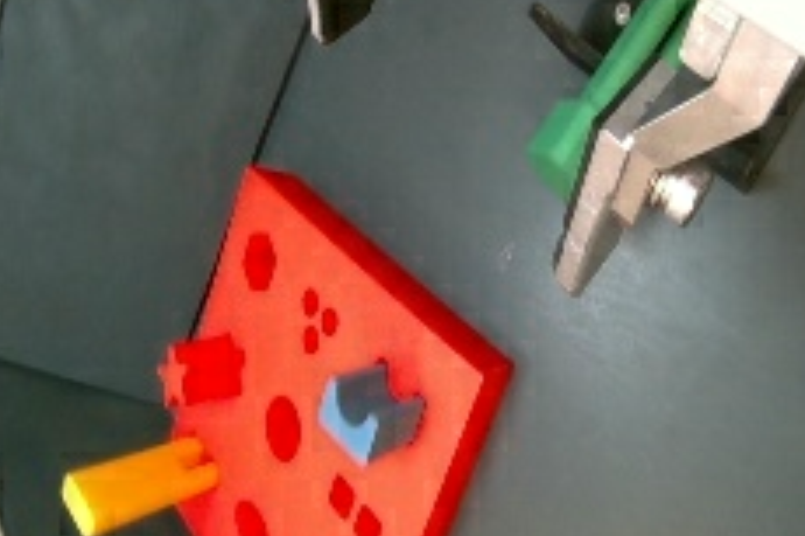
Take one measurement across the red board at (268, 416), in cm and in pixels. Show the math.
Real size ≈ 22.4 cm
Edge pixels: (161, 373), (460, 493)
Apparent size = √((460 - 161)² + (493 - 373)²) = 322 px
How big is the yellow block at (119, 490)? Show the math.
Real size ≈ 10.1 cm
Edge pixels: (71, 510), (204, 455)
Apparent size = √((204 - 71)² + (510 - 455)²) = 144 px
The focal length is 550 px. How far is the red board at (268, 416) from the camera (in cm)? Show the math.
Depth = focal length · real size / apparent size = 550 · 22.4 / 322 = 38.3 cm
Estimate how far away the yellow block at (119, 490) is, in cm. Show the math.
Depth = focal length · real size / apparent size = 550 · 10.1 / 144 = 38.6 cm
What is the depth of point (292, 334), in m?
0.40
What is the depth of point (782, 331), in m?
0.29
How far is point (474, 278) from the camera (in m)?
0.38
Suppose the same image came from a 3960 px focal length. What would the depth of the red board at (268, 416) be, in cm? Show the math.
Depth = focal length · real size / apparent size = 3960 · 22.4 / 322 = 275.5 cm
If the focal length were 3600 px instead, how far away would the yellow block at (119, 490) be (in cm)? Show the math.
Depth = focal length · real size / apparent size = 3600 · 10.1 / 144 = 252.5 cm
